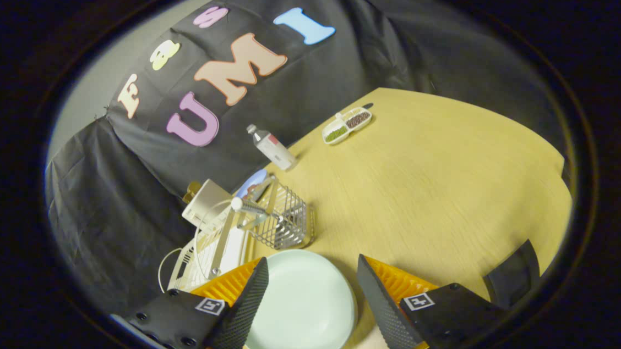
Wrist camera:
the point at x=371, y=219 z-depth	231 mm.
the point at x=382, y=256 range from camera	177 mm.
the point at x=414, y=133 distance from viewpoint	310 mm.
real distance the point at x=361, y=110 to the point at x=277, y=319	606 mm.
lens-to-point at x=277, y=319 distance	166 mm.
distance camera to the point at x=406, y=237	178 mm.
closer one (the point at x=304, y=87, the point at x=361, y=110)	The point at x=361, y=110.
